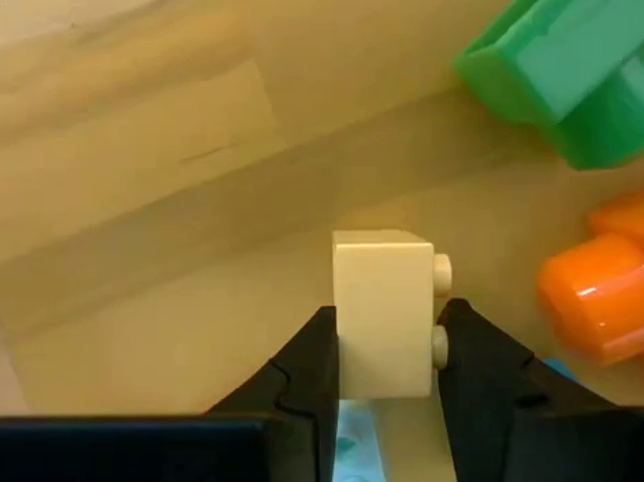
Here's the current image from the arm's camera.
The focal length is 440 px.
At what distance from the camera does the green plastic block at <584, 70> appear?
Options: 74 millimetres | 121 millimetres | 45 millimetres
74 millimetres
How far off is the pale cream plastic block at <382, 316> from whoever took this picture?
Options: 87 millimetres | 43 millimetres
87 millimetres
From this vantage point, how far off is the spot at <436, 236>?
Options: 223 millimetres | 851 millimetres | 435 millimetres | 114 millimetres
114 millimetres
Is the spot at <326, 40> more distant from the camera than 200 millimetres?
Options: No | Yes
No
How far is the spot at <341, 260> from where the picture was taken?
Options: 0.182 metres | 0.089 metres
0.089 metres
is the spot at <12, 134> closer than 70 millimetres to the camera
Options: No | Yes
No
